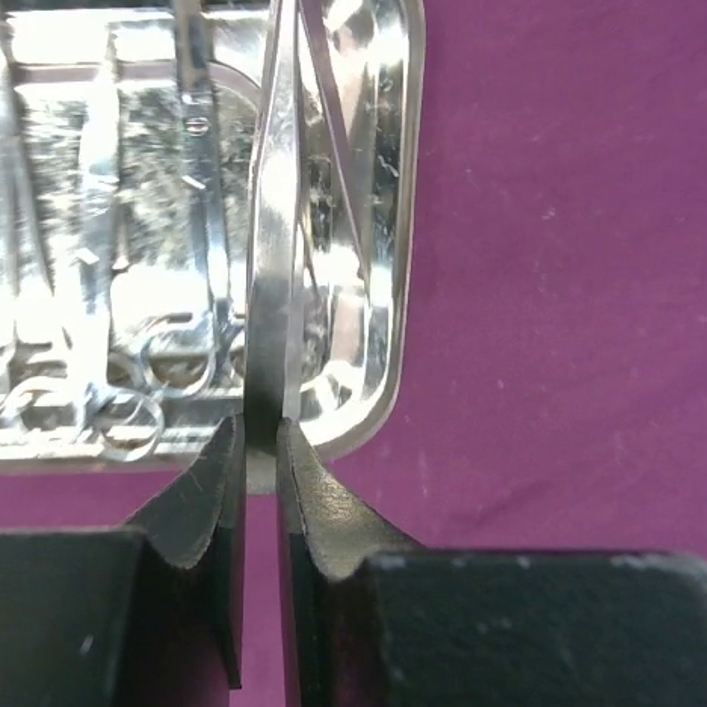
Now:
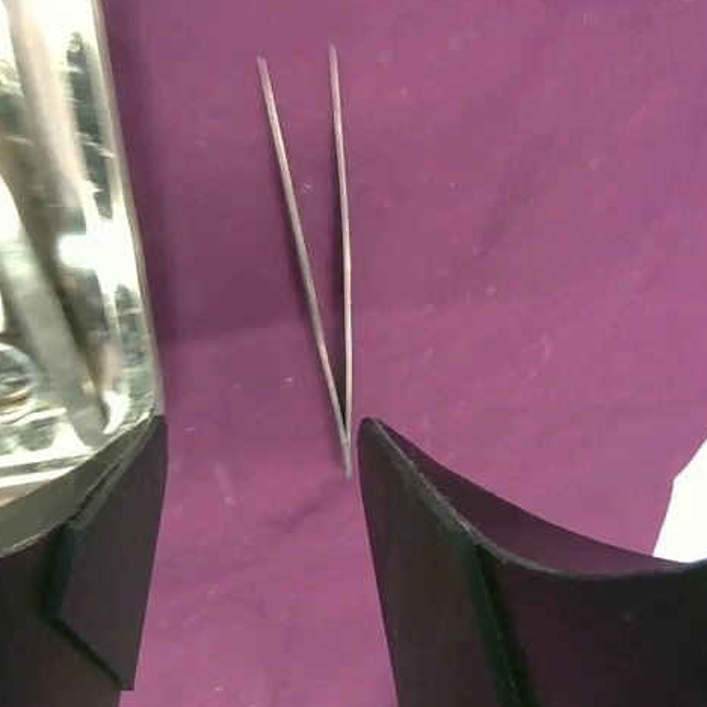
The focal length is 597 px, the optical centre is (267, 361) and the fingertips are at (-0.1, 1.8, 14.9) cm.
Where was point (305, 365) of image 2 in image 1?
[518, 373]
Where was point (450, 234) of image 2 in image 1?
[671, 265]
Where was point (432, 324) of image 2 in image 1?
[642, 346]
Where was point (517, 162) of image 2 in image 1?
out of view
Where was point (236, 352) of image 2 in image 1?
[460, 354]
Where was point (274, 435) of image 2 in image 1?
[478, 435]
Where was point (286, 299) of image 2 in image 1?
[513, 312]
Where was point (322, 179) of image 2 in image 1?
[564, 207]
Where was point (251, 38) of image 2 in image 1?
[525, 87]
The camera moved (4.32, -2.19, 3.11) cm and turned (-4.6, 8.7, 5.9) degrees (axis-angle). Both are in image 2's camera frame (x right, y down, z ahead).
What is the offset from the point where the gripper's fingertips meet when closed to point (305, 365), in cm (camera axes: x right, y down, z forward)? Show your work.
Same point in image 1: (518, 373)
Lens distortion: small
With the camera's turn undone = (518, 373) rotated by (4.6, -8.7, -5.9) degrees = (415, 305)
Disparity in x = 415 - 305 = 110 px
Pixels from centre = 415 - 267 = 148 px
Depth = (focal length * move right - pixels from centre * move ahead) / disparity = (597 * 4.32 - 148 * 3.11) / 110 = (2579.04 - 460.28) / 110 = 2118.76 / 110 = 19.3 cm
Right of the camera = (x - centre x) * depth / focal length = (305 - 267) * 19.3 / 597 = 1.2 cm
Down from the camera = (y - centre y) * depth / focal length = (365 - 361) * 19.3 / 597 = 0.1 cm
From the fingertips = (right, down, depth) - fingertips = (1.2, 0.1, 19.3) - (-0.1, 1.8, 14.9) = (1.3, -1.7, 4.4) cm
Between the fingers? no
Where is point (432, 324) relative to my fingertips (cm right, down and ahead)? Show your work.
Same point in image 1: (642, 346)
Lens distortion: small
With the camera's turn undone = (642, 346) rotated by (4.6, -8.7, -5.9) degrees = (523, 269)
Disparity in x = 523 - 432 = 91 px
Pixels from centre = 523 - 267 = 256 px
Depth = (focal length * move right - pixels from centre * move ahead) / disparity = (597 * 4.32 - 256 * 3.11) / 91 = (2579.04 - 796.16) / 91 = 1782.88 / 91 = 19.6 cm
Right of the camera = (x - centre x) * depth / focal length = (432 - 267) * 19.6 / 597 = 5.4 cm
Down from the camera = (y - centre y) * depth / focal length = (324 - 361) * 19.6 / 597 = -1.2 cm
From the fingertips = (right, down, depth) - fingertips = (5.4, -1.2, 19.6) - (-0.1, 1.8, 14.9) = (5.5, -3.0, 4.7) cm
Between the fingers? no
